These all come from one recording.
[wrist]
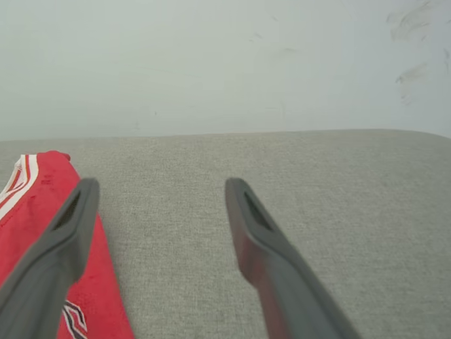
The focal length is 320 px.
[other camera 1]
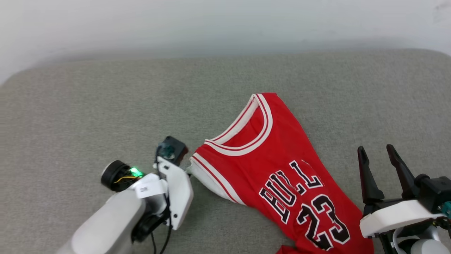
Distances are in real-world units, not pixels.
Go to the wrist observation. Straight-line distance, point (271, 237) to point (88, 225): 0.05 m.
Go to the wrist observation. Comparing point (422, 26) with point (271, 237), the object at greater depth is point (422, 26).
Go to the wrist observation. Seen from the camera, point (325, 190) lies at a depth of 0.33 m.
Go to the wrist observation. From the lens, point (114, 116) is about 0.58 m away.
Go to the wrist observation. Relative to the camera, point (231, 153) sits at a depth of 0.39 m.
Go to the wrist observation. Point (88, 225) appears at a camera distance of 0.09 m.
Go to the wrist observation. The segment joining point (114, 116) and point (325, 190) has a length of 0.40 m.
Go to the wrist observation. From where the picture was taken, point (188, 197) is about 0.31 m away.
